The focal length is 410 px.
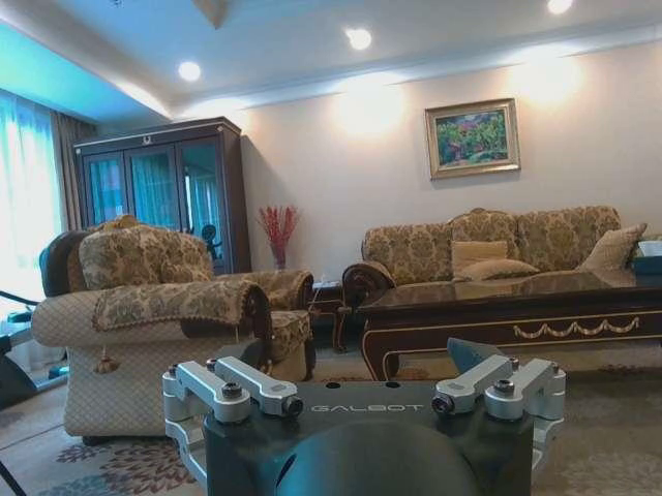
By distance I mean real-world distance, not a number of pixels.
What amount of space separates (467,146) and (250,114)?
2.15 m

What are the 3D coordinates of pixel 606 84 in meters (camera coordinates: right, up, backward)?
(2.389, 1.535, -3.617)

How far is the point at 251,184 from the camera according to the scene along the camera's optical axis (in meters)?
4.14

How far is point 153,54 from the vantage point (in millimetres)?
3400

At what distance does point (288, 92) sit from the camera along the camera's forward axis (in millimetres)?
4085

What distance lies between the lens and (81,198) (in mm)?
4054

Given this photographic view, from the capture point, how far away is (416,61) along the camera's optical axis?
3879 mm

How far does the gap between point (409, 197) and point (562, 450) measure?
2769 mm

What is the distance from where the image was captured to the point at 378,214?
393.6 centimetres

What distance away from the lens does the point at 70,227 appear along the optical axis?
3.84 meters

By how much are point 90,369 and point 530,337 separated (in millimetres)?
1881

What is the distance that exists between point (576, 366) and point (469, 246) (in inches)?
53.28

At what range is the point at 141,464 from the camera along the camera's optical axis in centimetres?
158.1

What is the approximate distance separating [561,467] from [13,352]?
3799mm

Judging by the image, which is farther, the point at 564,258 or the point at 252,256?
the point at 252,256

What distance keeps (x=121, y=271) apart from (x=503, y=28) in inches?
142.57

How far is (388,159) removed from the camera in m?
3.93

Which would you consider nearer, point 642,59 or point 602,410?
point 602,410

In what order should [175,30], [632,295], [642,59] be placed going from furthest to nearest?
[642,59], [175,30], [632,295]

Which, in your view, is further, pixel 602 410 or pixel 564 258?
pixel 564 258

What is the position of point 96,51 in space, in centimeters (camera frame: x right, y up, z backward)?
(-187.8, 161.0, -315.7)

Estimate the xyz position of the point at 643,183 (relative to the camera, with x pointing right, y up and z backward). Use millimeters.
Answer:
(2675, 643, -3565)

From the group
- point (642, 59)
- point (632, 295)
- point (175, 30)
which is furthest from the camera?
point (642, 59)
